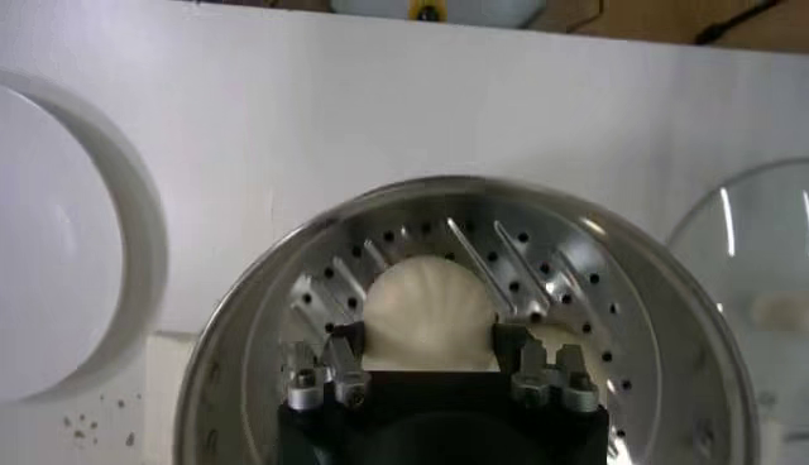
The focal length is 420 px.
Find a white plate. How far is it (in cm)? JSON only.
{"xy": [60, 231], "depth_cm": 41.1}
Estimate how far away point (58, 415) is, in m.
0.45
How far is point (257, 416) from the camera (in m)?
0.28
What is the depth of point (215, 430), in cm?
24.7
